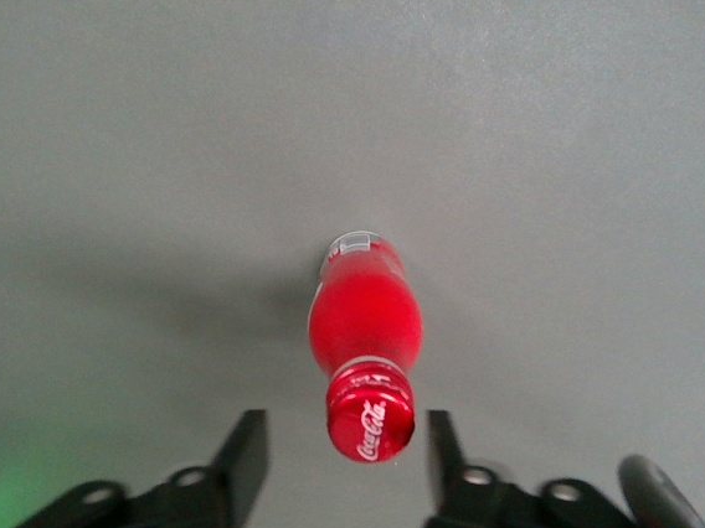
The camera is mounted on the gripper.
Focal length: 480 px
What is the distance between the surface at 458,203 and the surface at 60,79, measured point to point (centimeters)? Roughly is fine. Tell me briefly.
About 25 cm, straight-line.

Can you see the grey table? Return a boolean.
True

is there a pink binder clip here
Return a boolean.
False

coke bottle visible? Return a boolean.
True

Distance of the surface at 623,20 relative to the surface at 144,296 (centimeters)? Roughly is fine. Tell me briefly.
The distance is about 35 cm.

